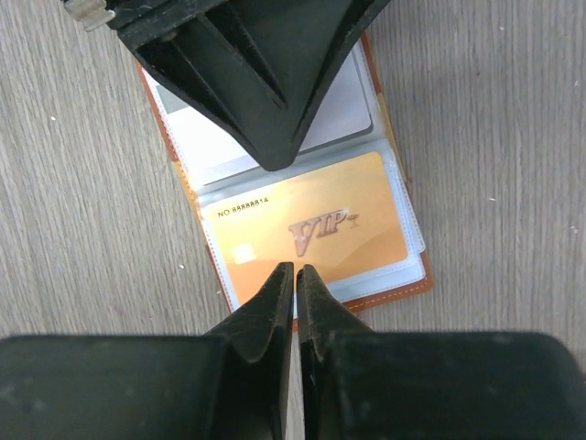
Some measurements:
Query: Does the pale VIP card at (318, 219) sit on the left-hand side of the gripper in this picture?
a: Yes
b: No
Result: b
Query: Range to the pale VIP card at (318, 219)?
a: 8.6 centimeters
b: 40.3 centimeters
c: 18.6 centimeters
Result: c
